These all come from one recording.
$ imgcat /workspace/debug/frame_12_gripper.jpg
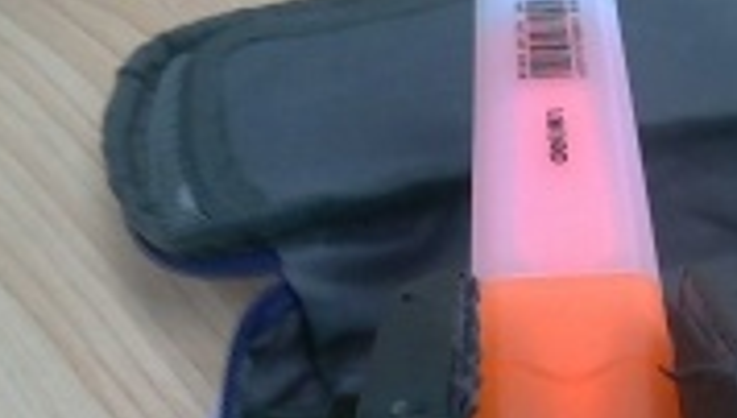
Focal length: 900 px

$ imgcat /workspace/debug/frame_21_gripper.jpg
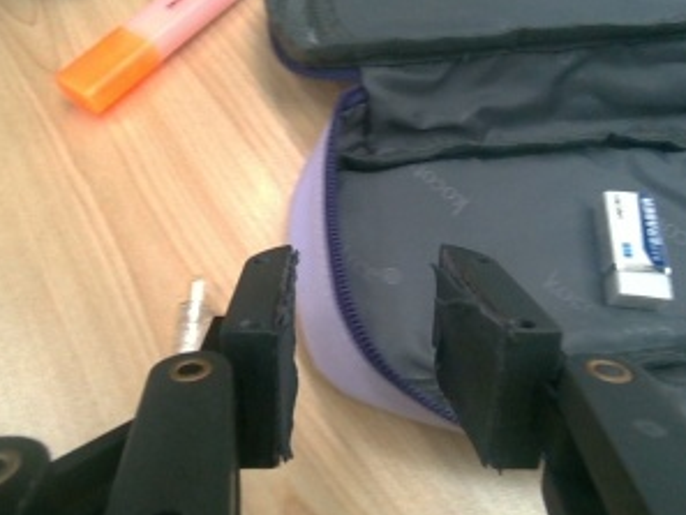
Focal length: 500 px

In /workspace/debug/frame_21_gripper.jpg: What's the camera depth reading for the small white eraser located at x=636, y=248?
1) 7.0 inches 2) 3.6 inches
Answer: 1) 7.0 inches
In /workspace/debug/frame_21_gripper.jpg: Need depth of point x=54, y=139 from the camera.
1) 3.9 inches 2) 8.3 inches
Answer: 2) 8.3 inches
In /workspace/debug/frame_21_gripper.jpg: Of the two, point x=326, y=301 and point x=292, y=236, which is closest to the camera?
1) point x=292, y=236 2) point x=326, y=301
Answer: 2) point x=326, y=301
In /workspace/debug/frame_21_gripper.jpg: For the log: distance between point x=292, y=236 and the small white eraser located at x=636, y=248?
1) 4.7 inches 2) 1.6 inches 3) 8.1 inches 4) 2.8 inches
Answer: 1) 4.7 inches
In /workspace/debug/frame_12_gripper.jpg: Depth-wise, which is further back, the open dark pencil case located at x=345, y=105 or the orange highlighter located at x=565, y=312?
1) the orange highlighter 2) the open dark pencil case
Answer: 2) the open dark pencil case
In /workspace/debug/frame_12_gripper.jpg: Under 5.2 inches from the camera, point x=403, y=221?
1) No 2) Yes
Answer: 1) No
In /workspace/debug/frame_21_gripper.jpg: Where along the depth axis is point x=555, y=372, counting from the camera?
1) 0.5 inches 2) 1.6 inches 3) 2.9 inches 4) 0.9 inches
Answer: 3) 2.9 inches
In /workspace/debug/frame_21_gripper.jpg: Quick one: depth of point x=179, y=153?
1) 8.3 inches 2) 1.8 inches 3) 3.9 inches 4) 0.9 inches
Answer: 1) 8.3 inches
